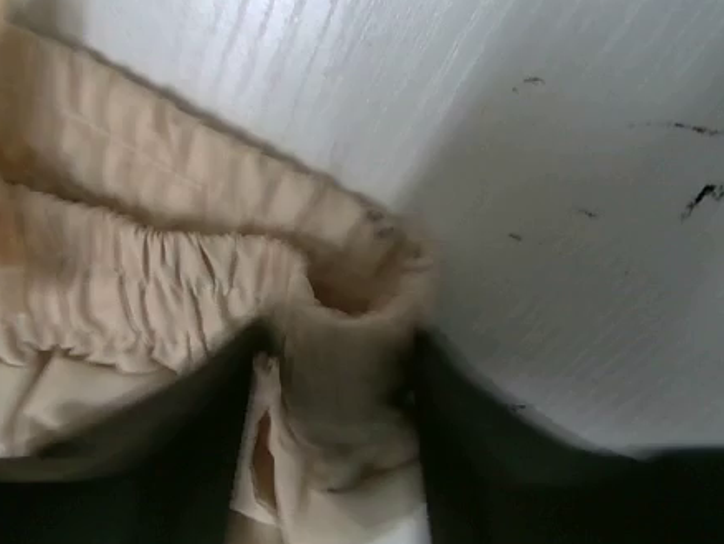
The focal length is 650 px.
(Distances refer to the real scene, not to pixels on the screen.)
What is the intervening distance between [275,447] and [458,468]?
0.066m

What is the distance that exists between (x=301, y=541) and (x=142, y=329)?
0.057 m

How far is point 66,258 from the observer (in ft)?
0.459

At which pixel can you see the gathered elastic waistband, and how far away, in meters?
[146,285], 0.141 meters

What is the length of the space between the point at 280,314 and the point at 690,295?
8.0 cm

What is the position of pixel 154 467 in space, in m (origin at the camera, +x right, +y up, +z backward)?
(-0.022, -0.021, -0.070)

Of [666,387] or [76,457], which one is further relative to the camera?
[666,387]

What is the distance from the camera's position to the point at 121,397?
152 millimetres

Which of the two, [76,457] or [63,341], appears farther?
[63,341]

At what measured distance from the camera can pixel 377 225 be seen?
130mm

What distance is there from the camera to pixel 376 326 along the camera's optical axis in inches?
4.91

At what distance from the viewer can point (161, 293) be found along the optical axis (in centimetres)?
14.1

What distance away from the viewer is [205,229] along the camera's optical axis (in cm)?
13.7

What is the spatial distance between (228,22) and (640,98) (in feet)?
0.243

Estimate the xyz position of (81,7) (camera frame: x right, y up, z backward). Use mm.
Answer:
(-55, 52, -126)

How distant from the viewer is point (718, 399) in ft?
0.439

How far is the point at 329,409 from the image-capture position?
0.130 m
